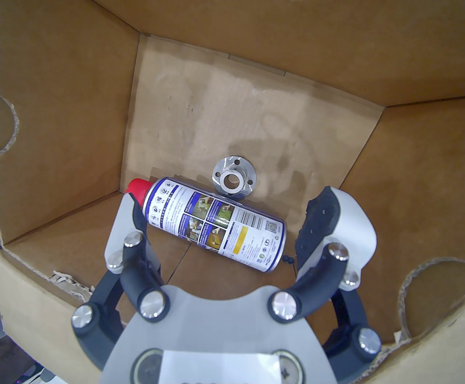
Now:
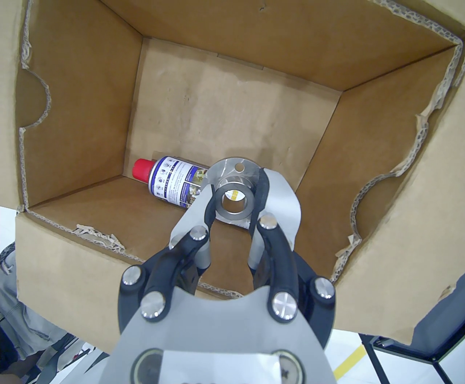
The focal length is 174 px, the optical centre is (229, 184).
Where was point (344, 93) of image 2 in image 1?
[389, 109]
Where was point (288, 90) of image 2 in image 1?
[316, 103]
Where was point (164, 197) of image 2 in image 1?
[160, 227]
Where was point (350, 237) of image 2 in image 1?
[396, 334]
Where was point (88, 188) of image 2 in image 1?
[76, 212]
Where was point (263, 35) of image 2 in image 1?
[292, 34]
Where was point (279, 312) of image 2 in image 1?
on the gripper
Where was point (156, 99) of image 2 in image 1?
[155, 108]
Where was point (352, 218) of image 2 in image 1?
[401, 301]
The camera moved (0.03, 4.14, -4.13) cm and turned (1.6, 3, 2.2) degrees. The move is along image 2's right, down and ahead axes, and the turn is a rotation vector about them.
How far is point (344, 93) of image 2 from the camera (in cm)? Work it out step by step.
Match in image 1: (389, 109)
Lens distortion: too large to triangulate
Depth: about 21.3 cm
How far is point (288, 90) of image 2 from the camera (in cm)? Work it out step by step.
Match in image 1: (316, 103)
Lens distortion: small
With the camera's turn undone = (316, 103) rotated by (-1.6, -3, -2.2) degrees = (301, 108)
Disparity in y = 108 - 90 = 18 px
Pixels from centre = 108 - 184 = -76 px
Depth = (focal length * move down - pixels from centre * move ahead) / disparity = (174 * 4.14 - (-76) * (-4.13)) / 18 = (720.36 - 313.88) / 18 = 406.48 / 18 = 22.6 cm
